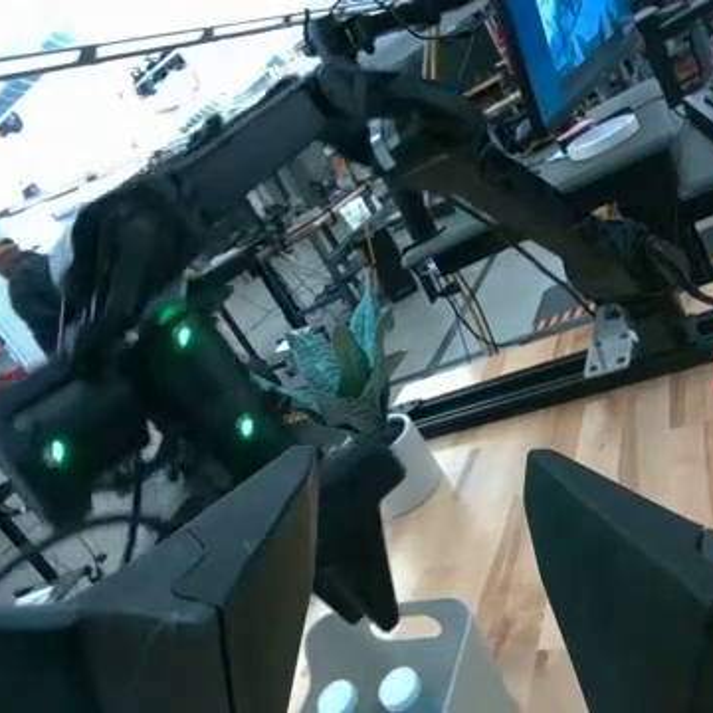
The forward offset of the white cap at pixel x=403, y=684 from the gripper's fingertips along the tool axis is 21cm.
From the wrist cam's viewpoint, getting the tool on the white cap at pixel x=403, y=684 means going down.
